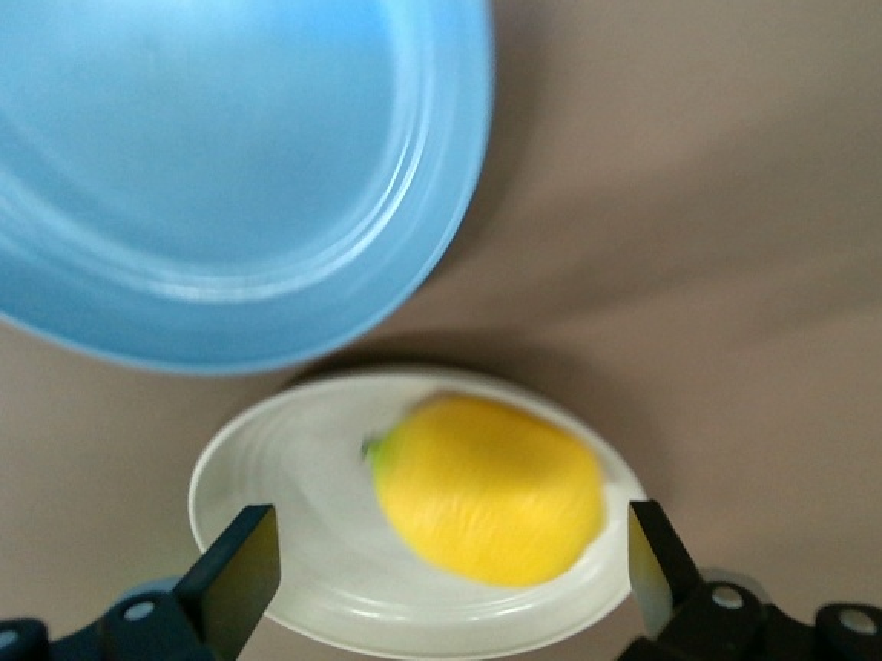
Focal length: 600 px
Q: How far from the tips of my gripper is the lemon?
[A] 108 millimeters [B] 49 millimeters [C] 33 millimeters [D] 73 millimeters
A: B
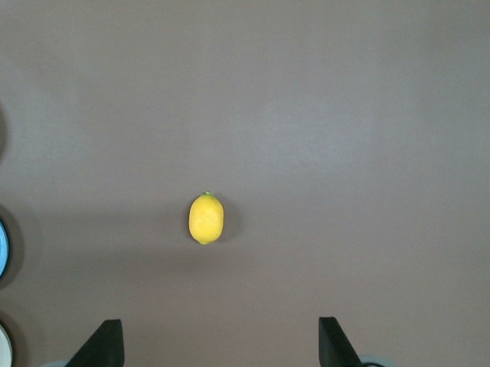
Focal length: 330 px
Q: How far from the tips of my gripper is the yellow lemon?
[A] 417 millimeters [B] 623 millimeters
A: A
